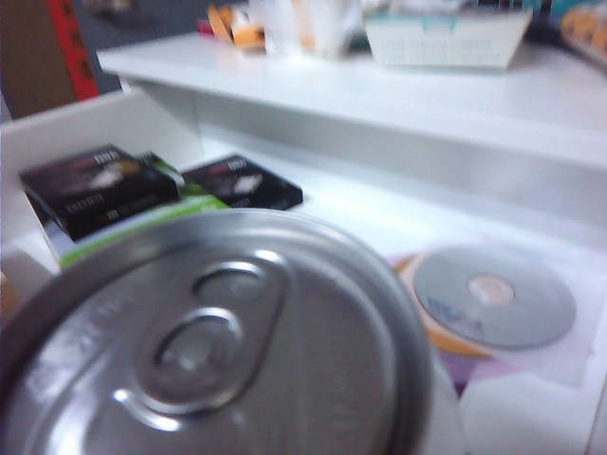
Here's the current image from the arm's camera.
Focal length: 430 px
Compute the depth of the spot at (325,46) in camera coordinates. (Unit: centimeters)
40.7cm, roughly.
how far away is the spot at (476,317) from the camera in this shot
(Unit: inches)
Roughly 13.0in.
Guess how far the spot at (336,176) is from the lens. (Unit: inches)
It's 18.8in away.
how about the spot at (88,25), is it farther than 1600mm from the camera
No
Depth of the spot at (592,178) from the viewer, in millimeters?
Around 328mm.
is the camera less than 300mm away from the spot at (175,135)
No
